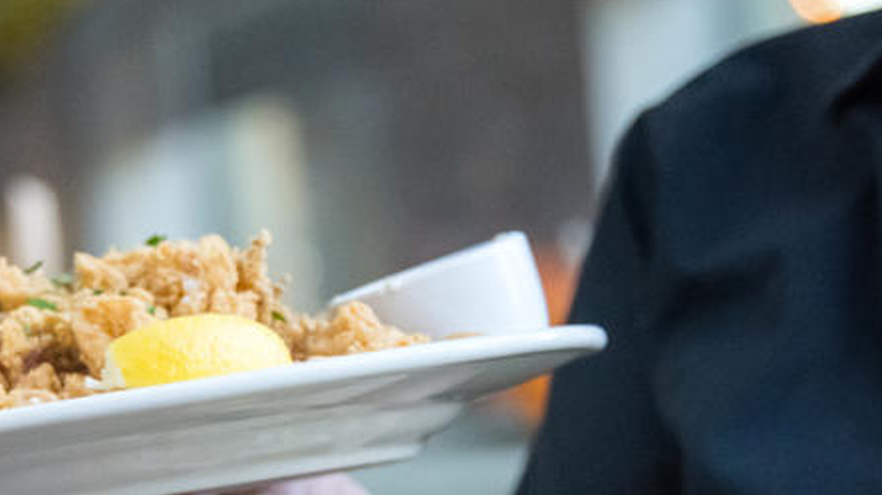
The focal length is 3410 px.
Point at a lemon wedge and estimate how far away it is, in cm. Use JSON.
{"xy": [191, 350], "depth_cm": 108.2}
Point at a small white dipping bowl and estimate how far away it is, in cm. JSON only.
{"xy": [463, 293], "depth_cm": 117.9}
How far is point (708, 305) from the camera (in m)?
1.303
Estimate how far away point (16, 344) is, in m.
1.125
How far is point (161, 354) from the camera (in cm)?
108.0
